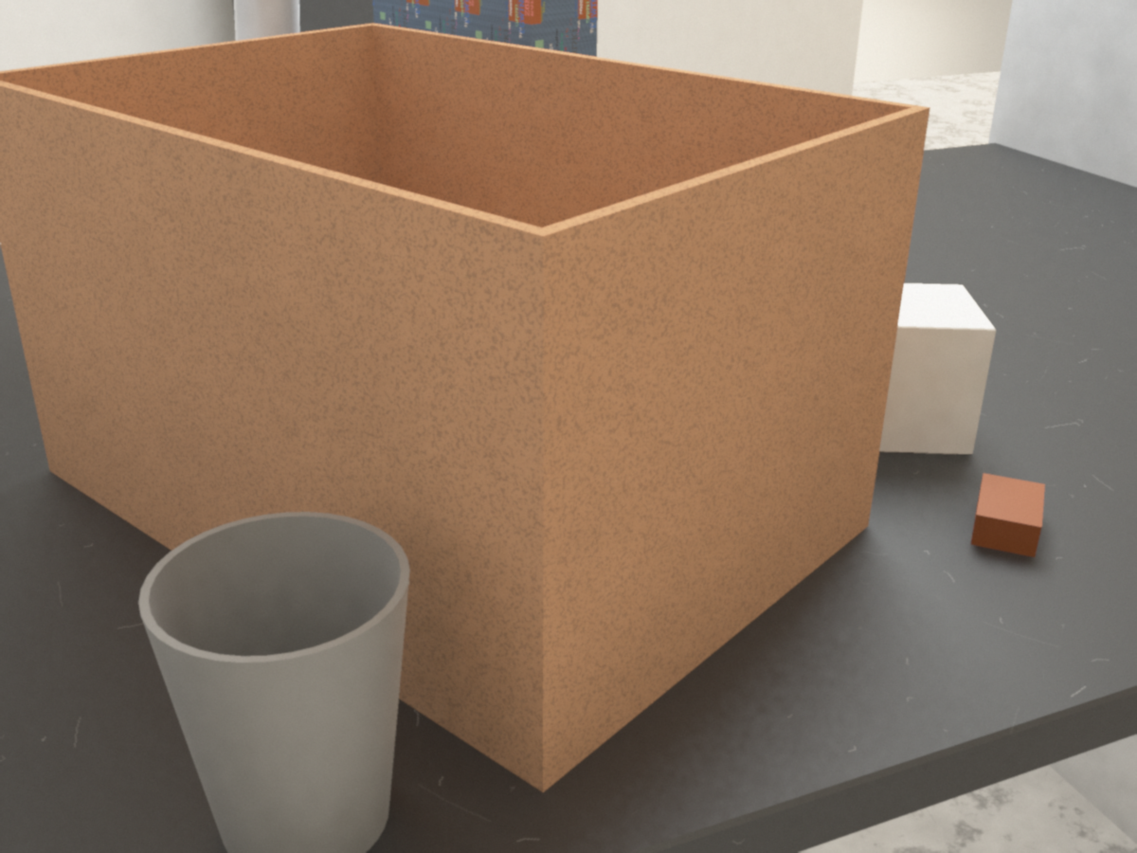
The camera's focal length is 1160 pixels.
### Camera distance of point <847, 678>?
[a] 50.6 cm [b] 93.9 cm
[a]

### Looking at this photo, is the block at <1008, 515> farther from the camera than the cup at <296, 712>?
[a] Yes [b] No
[a]

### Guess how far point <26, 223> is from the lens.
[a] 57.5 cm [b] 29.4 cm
[a]

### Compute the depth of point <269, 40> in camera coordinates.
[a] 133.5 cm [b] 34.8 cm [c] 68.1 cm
[c]

